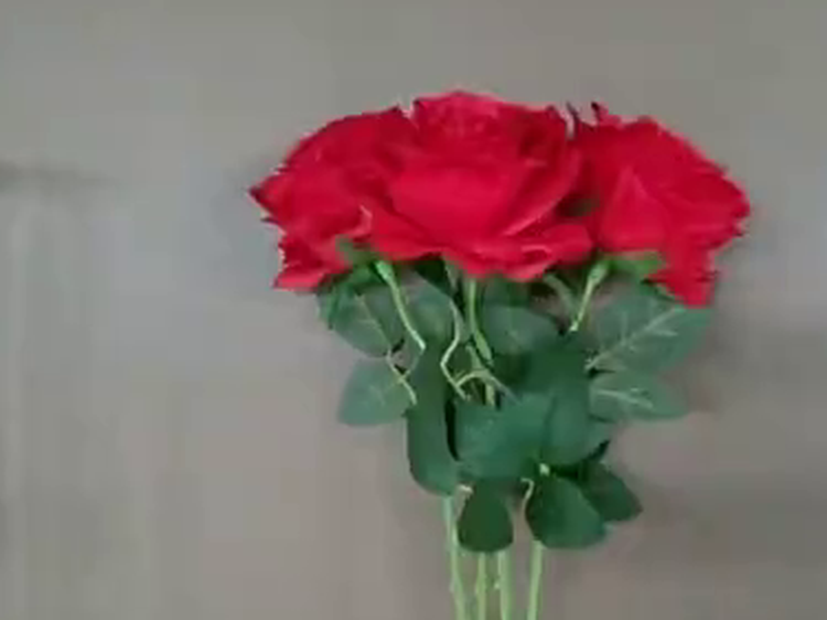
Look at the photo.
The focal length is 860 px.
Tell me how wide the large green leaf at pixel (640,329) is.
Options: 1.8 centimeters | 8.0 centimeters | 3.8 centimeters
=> 3.8 centimeters
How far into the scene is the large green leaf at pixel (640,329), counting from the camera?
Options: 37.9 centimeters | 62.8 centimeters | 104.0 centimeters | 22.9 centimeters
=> 37.9 centimeters
